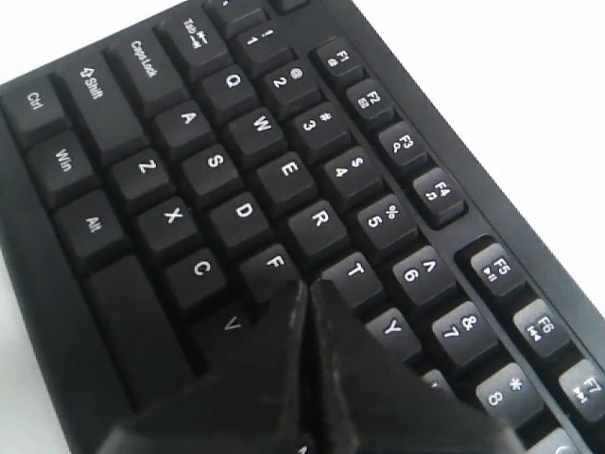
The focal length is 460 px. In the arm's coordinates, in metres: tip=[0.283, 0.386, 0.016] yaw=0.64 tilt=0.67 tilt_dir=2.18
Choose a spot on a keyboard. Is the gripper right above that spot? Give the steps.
Keyboard: pixel (221, 151)
Spot straight below the gripper: (305, 339)
Error right in the picture ~ -0.026 m
Error up in the picture ~ 0.057 m
Picture right, in the arm's axes = (cos(yaw), sin(yaw)) = (cos(0.64), sin(0.64)) = (0.802, 0.597)
Picture up, in the arm's axes = (-sin(yaw), cos(yaw)) = (-0.597, 0.802)
Move = error right * picture right + error up * picture up = -0.026 * (0.802, 0.597) + 0.057 * (-0.597, 0.802) = (-0.055, 0.030) m
Goal = tip + move = (0.283, 0.386) + (-0.055, 0.030) = (0.228, 0.416) m
Length of the move = sqrt((-0.055)**2 + 0.030**2) = 0.063 m
Lined up (within 0.02 m)? 0.063 >= 0.02, so no
